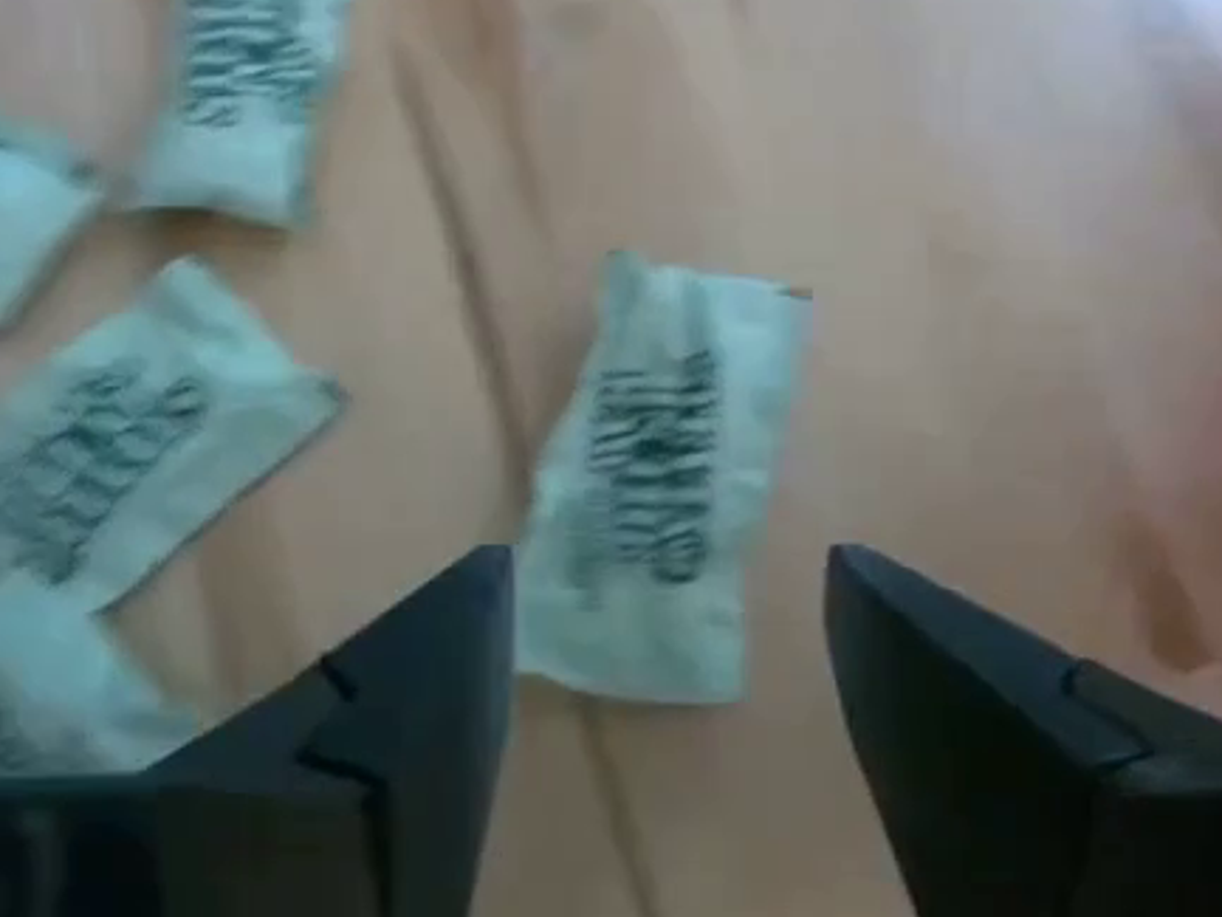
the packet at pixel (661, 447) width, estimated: 3.1 cm.
